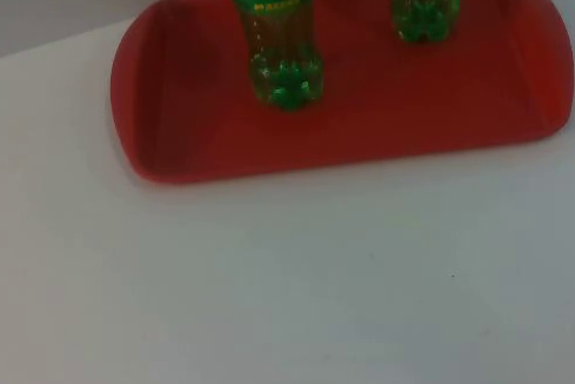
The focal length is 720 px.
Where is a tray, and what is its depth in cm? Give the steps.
Location: (359, 101)
Opposite edges: (111, 98), (570, 43)
Apparent size = sqrt((570 - 111)^2 + (98 - 43)^2) = 462 px
True size: about 38.3 cm
Distance from the camera = focal length * true size / apparent size = 720 * 38.3 / 462 = 59.7 cm
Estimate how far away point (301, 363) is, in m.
0.459
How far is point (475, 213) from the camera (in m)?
0.531
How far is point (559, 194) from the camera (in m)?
0.538
